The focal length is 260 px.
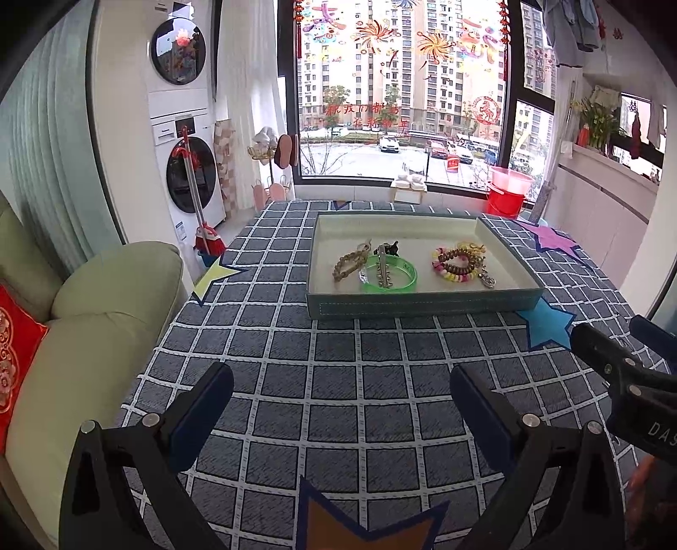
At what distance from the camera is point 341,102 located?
1.648m

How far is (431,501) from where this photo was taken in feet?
0.419

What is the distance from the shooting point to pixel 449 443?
0.162 meters

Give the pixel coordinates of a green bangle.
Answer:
[389,277]

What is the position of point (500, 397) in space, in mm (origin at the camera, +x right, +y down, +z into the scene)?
(57, 39, 74)

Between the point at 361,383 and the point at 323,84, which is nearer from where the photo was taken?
the point at 361,383

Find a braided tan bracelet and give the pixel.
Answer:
(349,265)

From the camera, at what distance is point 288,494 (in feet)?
0.443

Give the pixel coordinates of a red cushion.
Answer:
(15, 347)

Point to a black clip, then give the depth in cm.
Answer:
[389, 248], 34.3 cm

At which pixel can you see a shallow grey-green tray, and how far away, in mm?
(423, 303), 256 mm

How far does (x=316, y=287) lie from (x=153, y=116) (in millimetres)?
1380

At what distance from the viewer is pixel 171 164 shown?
1.102 meters

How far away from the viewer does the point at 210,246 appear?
125.2 centimetres

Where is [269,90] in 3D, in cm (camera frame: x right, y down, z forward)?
(-53.2, -147.8, 147.7)

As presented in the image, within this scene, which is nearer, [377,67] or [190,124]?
[190,124]

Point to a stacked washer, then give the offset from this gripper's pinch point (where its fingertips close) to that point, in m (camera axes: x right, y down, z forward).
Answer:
(204,169), offset (-0.904, -0.826, 1.291)

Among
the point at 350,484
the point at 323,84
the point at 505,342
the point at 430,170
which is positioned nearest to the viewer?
the point at 350,484

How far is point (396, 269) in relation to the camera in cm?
33.2

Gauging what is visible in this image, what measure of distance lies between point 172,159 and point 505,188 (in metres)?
2.212

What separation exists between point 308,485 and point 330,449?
0.106 feet

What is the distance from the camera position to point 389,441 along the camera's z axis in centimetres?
16.8

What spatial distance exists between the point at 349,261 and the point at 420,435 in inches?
9.31
